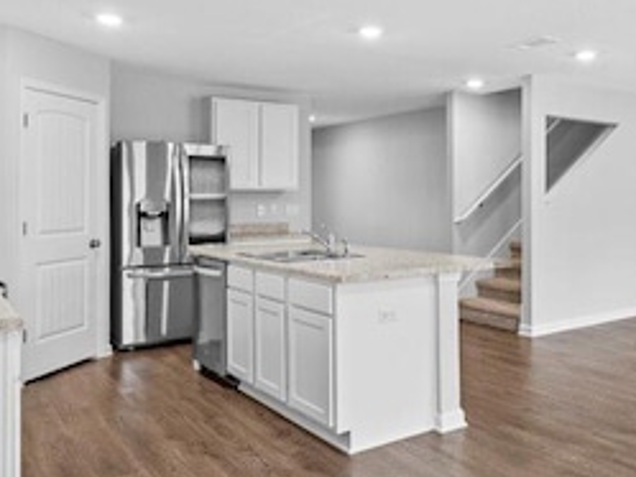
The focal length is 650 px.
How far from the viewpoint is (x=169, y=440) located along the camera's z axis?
3773mm

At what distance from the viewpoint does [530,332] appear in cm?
602

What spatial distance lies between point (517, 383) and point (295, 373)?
5.50ft

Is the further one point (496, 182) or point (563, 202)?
point (496, 182)

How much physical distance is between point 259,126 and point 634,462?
484cm

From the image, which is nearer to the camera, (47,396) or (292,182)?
(47,396)

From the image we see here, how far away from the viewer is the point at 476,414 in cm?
389

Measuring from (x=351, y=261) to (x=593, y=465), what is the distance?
5.69 feet

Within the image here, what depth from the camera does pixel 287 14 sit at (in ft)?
13.8

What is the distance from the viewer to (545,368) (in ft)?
15.9

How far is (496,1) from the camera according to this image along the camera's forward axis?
3.69 m

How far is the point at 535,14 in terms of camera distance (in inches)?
154

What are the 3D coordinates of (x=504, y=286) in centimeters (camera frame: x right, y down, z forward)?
(215, 55, 710)

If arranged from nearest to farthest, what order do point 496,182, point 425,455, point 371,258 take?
point 425,455
point 371,258
point 496,182

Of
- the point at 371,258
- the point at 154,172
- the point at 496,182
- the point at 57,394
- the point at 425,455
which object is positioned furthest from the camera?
the point at 496,182

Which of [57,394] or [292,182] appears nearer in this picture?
[57,394]

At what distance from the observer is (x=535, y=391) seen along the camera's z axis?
14.0 ft

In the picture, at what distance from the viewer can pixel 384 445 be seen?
3495 millimetres

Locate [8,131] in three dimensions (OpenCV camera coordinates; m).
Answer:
(-1.98, -0.74, 4.91)

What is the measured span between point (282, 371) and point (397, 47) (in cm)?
259

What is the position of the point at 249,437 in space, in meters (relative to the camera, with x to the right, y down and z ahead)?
(-0.31, 1.08, 3.76)

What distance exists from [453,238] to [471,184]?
2.28 feet

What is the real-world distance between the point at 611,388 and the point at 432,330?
152 centimetres
